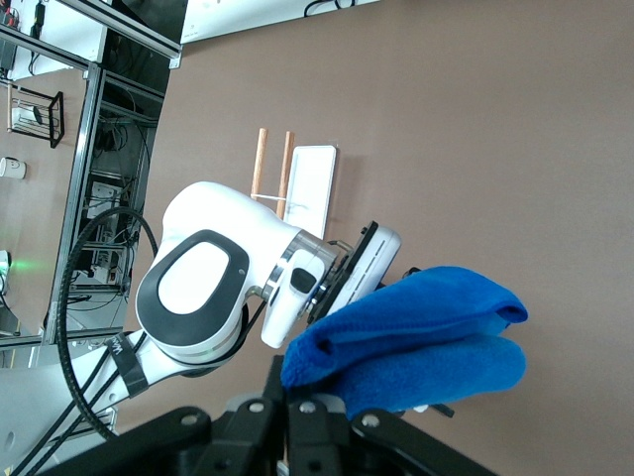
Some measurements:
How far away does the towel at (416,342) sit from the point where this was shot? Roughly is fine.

~162 mm

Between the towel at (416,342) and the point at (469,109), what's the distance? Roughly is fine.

~550 mm

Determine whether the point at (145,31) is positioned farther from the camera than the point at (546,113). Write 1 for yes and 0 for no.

1

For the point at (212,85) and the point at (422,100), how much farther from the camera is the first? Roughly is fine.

~379 mm

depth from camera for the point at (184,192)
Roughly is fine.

~380 mm

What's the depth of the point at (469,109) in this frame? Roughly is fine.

~609 mm

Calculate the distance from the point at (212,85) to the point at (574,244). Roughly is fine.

~928 mm

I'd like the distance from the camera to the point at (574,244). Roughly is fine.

~507 mm

